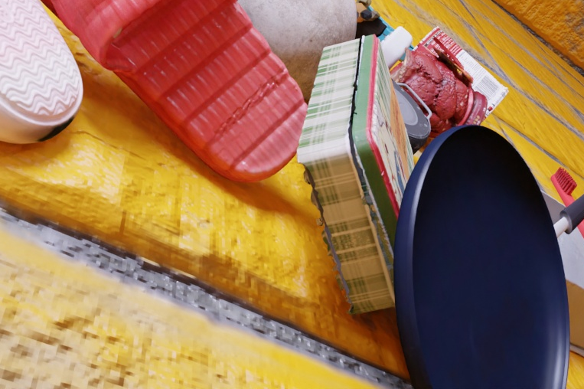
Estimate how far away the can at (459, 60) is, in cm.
85.7
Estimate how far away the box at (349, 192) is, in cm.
46.9
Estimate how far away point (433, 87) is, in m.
0.698
